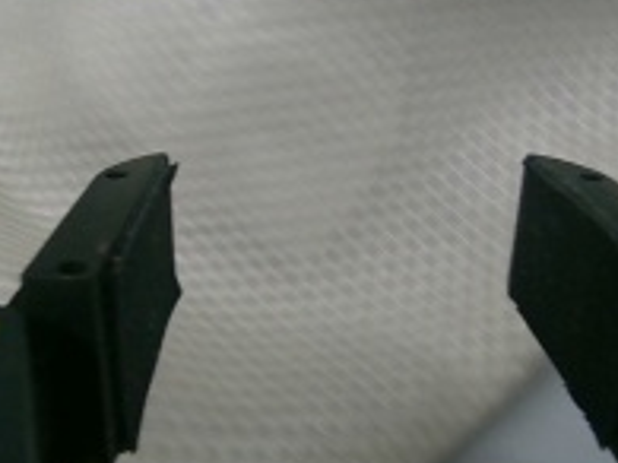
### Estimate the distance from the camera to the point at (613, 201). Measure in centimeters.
8.7

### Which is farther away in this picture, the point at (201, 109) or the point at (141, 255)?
point at (201, 109)

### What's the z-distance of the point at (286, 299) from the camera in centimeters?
15.4

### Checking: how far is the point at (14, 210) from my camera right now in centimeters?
17.0

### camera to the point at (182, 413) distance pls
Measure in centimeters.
13.9

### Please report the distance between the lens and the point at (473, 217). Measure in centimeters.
15.4

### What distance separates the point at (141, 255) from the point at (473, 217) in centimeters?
9.2

